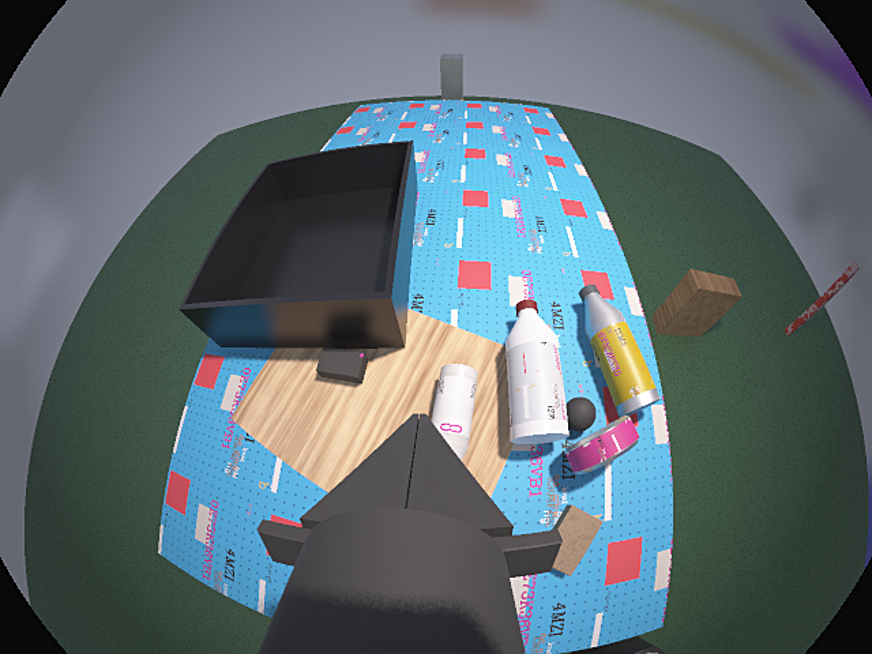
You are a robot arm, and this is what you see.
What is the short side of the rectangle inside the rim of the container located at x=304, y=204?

approximately 0.30 meters

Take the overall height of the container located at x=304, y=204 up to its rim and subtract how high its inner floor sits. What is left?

approximately 0.11 meters

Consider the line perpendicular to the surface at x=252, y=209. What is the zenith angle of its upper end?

approximately 90°

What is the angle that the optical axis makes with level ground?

approximately 59°

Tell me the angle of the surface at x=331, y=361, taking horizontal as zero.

approximately 0°

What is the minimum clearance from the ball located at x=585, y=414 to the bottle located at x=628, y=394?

approximately 0.03 meters

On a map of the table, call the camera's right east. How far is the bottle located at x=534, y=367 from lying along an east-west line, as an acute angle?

approximately 88°

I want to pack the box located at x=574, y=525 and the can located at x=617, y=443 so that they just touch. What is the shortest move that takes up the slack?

approximately 0.04 meters

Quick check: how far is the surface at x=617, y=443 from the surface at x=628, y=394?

approximately 0.09 meters

